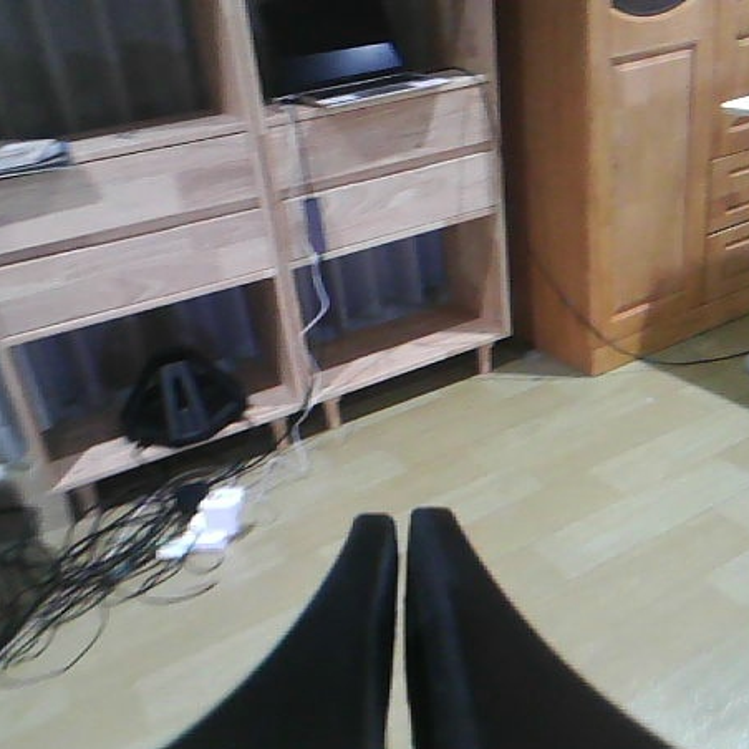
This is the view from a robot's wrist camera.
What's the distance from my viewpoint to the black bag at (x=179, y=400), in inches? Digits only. 71.7
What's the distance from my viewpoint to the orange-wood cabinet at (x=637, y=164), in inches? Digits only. 76.5
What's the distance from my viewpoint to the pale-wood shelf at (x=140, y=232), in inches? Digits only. 63.8
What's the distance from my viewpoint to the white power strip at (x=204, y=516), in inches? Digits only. 66.0
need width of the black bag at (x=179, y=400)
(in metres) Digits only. 0.223
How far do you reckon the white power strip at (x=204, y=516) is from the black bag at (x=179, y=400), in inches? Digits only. 11.2
